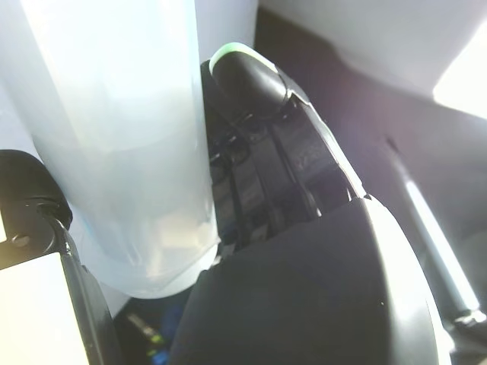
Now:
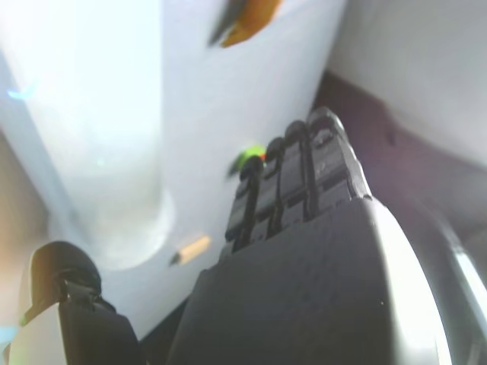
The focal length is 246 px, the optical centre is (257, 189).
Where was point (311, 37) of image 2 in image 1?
out of view
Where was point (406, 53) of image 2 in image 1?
out of view
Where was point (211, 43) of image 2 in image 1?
out of view
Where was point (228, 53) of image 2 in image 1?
out of view
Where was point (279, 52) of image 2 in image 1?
out of view
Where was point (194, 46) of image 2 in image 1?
out of view
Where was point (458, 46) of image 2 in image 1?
out of view
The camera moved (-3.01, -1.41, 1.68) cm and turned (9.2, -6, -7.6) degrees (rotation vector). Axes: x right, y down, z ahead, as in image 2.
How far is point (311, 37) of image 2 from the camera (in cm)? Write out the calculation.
Same point in image 1: out of view, so can't triangulate
Estimated depth ≈ 31.7 cm
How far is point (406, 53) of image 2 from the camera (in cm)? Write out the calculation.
Same point in image 1: out of view, so can't triangulate
Estimated depth ≈ 38.4 cm
